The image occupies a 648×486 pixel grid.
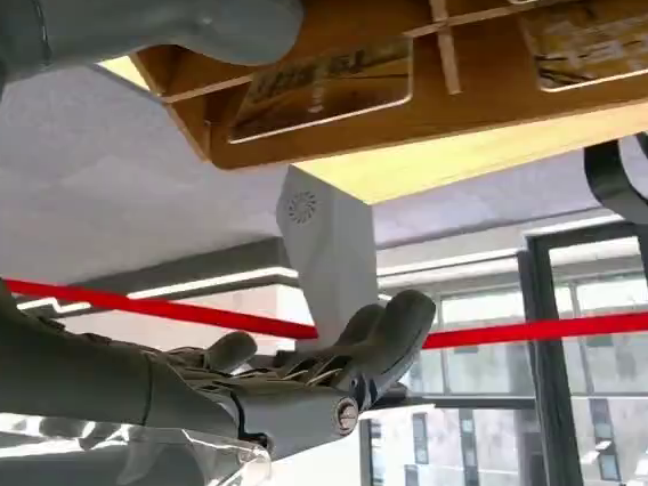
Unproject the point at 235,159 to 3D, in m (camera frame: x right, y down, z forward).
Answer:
(-0.034, -0.032, 0.189)

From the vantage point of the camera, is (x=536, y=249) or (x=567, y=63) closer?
(x=567, y=63)

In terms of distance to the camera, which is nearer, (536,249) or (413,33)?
(413,33)

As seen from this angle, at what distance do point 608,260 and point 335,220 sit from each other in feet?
8.155

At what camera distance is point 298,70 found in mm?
160

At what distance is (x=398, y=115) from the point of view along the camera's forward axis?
0.559 ft

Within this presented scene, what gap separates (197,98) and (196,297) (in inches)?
128.46

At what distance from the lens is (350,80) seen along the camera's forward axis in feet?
0.478

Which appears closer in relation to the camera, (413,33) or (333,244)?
(413,33)

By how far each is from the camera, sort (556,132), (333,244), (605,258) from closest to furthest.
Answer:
1. (556,132)
2. (333,244)
3. (605,258)

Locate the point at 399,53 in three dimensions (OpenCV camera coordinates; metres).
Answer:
(0.022, -0.056, 0.146)

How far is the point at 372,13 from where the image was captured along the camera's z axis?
160 mm

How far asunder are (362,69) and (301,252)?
1132 millimetres

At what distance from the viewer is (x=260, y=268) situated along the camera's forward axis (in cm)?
309.7

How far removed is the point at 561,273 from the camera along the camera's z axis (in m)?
3.193

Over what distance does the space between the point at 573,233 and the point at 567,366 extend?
797mm

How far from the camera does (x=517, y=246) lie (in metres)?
3.063

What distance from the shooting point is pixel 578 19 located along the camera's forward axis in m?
0.135

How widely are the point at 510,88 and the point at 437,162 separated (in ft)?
1.185

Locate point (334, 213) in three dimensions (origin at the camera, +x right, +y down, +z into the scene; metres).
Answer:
(0.025, -0.074, 1.254)

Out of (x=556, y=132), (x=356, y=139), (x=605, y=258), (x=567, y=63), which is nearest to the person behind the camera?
(x=567, y=63)

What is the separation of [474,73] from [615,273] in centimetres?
334.9

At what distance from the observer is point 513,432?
10.184 feet
